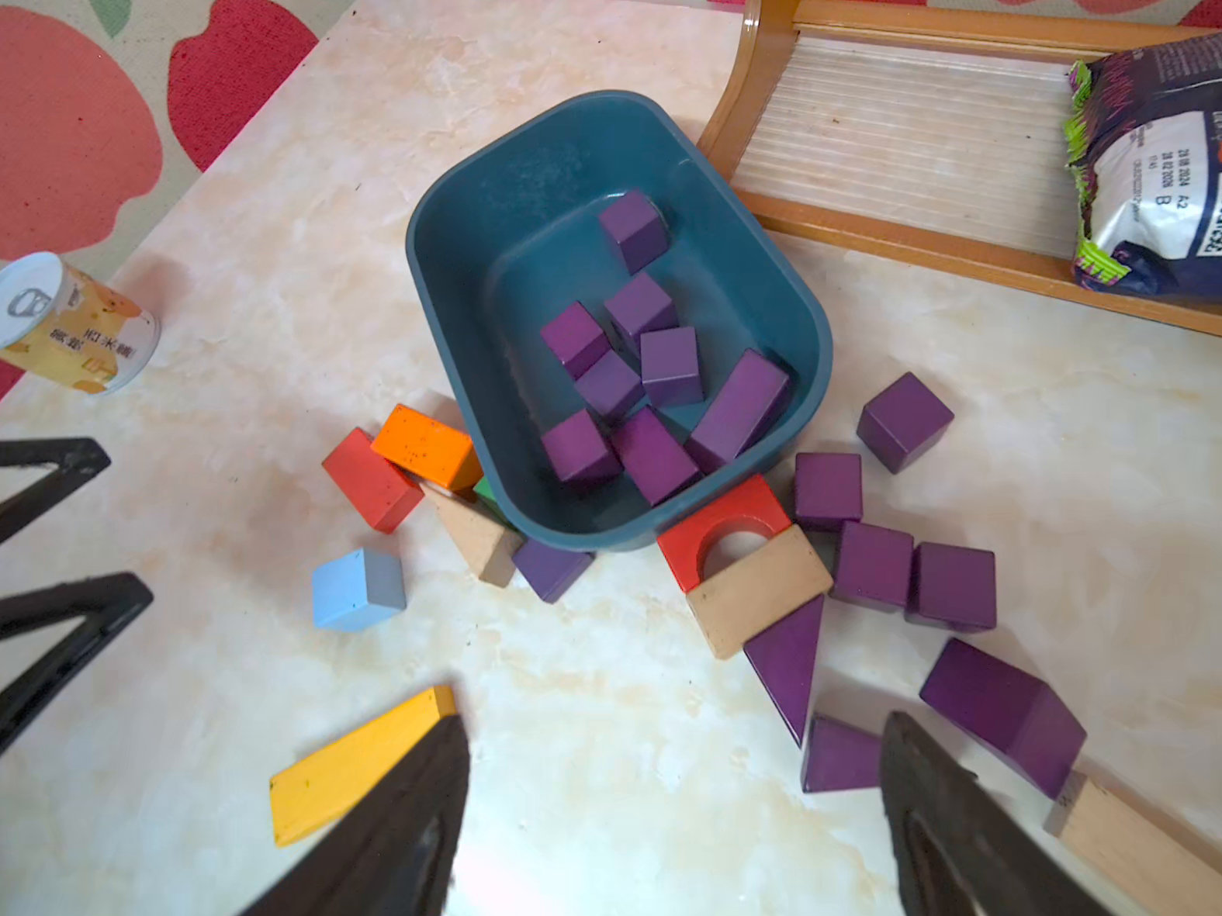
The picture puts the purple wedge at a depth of 7.9 inches.
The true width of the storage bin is 6.5 inches.
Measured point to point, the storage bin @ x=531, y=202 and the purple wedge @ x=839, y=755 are 13.3 inches apart.
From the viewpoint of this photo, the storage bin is 13.6 inches away.
